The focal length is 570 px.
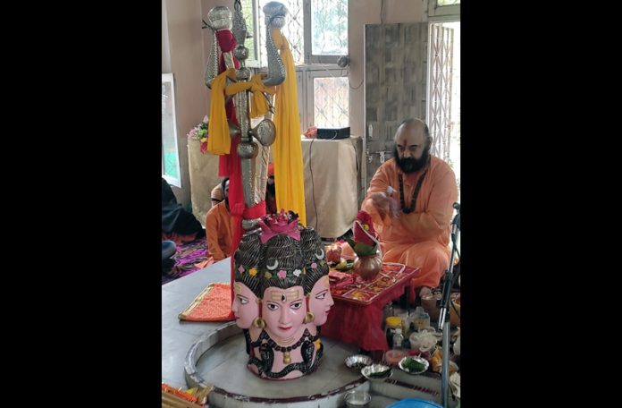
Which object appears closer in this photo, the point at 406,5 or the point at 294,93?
the point at 294,93

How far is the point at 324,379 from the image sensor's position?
366cm

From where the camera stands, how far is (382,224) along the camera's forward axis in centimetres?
501

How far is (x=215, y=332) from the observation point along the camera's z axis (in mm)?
4285

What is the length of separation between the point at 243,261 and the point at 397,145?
1946 mm

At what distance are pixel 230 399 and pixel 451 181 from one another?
2.56 m

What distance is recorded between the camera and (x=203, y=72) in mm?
9195

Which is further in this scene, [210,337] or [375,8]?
[375,8]

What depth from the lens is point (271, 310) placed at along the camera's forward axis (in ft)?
11.4

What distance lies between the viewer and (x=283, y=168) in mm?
4133

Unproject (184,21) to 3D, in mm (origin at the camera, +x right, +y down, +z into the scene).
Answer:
(-1941, -2792, 8781)

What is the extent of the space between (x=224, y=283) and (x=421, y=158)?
215 centimetres

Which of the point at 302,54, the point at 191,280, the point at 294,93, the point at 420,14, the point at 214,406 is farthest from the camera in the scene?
the point at 302,54

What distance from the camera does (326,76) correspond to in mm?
8023

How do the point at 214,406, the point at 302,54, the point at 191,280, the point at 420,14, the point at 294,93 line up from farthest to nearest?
the point at 302,54 → the point at 420,14 → the point at 191,280 → the point at 294,93 → the point at 214,406

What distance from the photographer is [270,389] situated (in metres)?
3.53

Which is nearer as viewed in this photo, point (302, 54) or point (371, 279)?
point (371, 279)

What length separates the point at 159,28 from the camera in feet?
2.75

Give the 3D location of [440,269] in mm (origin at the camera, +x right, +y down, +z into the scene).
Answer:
(1055, 536, 4672)

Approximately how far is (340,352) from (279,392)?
0.67 meters

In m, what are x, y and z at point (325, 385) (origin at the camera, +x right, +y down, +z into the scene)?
(0.09, 1.14, 3.59)

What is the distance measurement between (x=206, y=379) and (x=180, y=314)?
102cm

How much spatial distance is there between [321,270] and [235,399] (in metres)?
0.92
